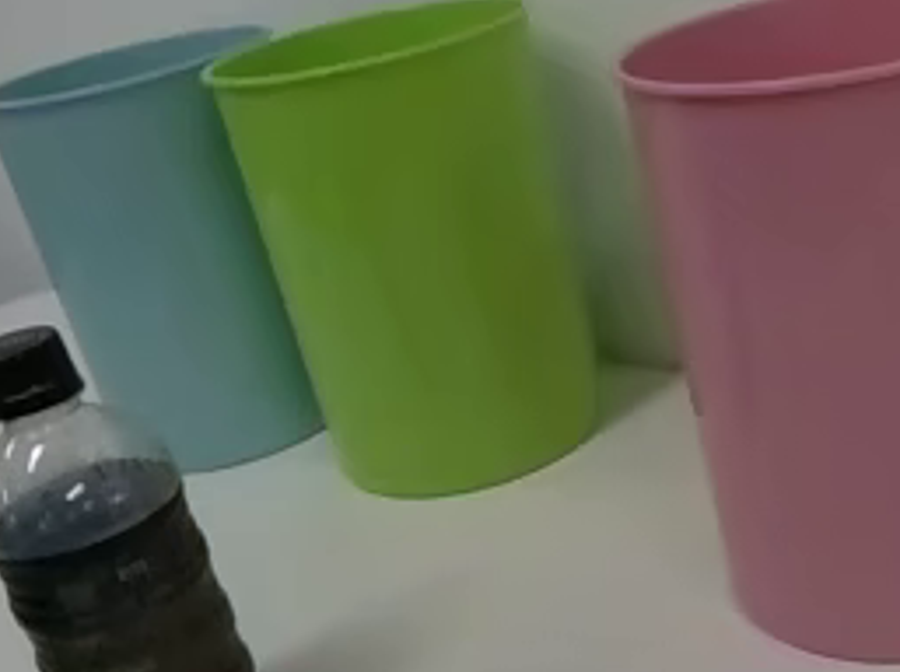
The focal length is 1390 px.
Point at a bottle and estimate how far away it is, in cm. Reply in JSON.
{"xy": [120, 586], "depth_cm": 46.3}
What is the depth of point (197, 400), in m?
0.77
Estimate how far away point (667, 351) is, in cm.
79.8
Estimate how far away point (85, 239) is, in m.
0.73
